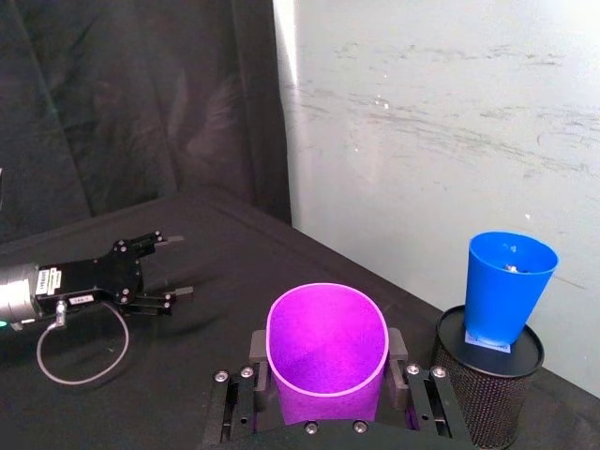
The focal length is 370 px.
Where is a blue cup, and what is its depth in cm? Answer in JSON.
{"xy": [490, 307], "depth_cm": 29.1}
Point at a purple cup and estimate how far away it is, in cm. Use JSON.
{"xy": [328, 339], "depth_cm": 17.1}
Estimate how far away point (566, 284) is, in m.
0.601
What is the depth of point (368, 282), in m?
0.546
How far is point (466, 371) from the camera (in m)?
0.294
